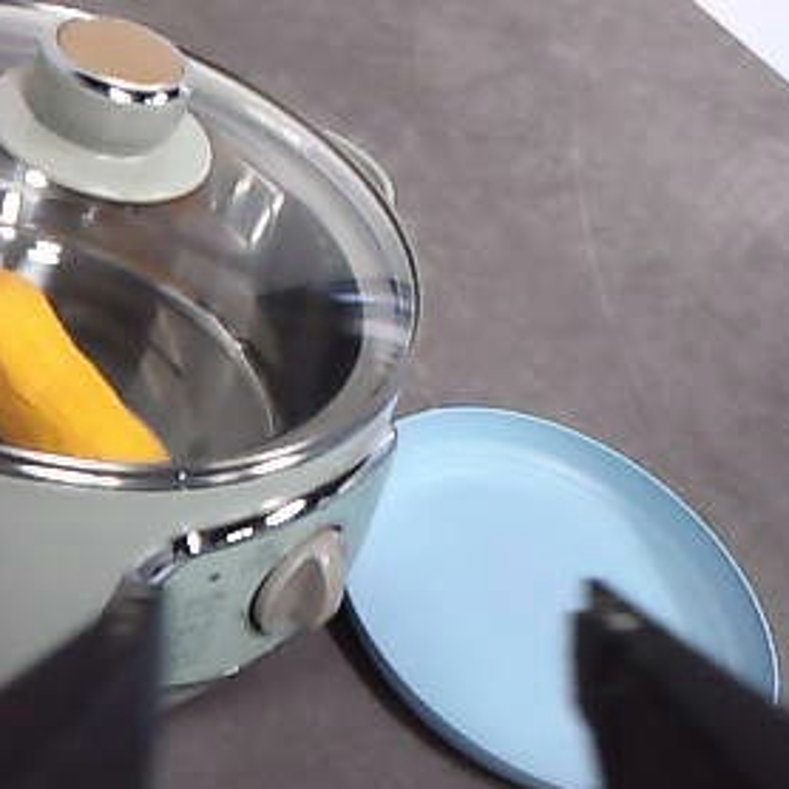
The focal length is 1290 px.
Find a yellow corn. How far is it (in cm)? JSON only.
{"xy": [7, 350], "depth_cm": 42.4}
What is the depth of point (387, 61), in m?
0.882
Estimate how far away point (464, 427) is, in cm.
59.8
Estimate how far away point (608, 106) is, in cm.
95.7
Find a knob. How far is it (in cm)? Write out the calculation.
Pixel: (299, 597)
Endpoints: (263, 630), (345, 548)
Apparent size = √((345 - 263)² + (630 - 548)²) = 116 px
Real size ≈ 3.6 cm
Depth = focal length × real size / apparent size = 1290 × 3.6 / 116 = 40.0 cm
